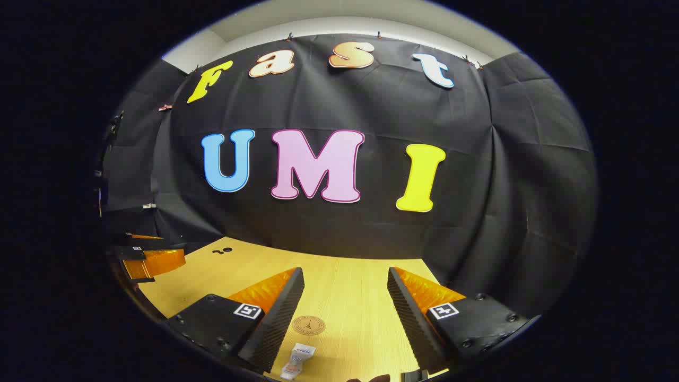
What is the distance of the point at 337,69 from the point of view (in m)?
0.480

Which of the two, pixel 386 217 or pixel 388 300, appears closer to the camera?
pixel 388 300

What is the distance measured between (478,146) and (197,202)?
4.466 ft

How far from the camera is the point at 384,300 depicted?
430 mm

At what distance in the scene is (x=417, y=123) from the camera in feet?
1.701

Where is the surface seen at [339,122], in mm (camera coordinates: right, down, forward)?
(-3, -288, 541)

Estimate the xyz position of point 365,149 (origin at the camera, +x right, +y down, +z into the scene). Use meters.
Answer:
(0.087, -0.179, 0.567)

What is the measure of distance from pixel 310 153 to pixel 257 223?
1.418 feet

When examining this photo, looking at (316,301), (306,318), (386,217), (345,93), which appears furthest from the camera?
(386,217)

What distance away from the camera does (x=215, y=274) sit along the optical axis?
1.536ft

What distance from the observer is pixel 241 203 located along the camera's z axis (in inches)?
26.24

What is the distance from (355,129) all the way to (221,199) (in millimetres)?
684

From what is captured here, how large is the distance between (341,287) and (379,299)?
0.142 meters

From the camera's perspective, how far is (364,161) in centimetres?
58.0

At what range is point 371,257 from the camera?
2.332 ft

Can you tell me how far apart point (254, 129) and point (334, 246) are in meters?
0.643

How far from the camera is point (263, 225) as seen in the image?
0.699 metres

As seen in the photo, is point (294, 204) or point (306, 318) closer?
point (306, 318)

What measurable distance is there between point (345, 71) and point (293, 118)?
29.3 cm

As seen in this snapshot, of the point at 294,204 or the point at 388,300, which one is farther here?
the point at 294,204

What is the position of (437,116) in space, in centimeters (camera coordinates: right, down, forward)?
(36.7, -33.5, 50.1)

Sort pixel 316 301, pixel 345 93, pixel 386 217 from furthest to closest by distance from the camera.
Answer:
1. pixel 386 217
2. pixel 345 93
3. pixel 316 301

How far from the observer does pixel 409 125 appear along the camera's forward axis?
1.721ft
